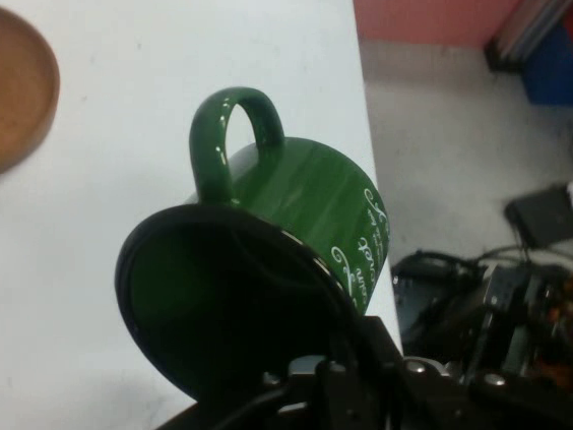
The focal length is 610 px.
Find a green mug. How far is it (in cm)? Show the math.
Location: (238, 280)
Opposite edges: (160, 370), (329, 147)
Apparent size = √((329 − 160)² + (370 − 147)²) = 280 px
Physical size ≈ 9.7 cm
Distance = focal length × physical size ÷ apparent size = 610 × 9.7 ÷ 280 = 21.1 cm
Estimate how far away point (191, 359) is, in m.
0.216
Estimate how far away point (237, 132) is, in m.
0.444
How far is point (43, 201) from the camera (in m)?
0.388
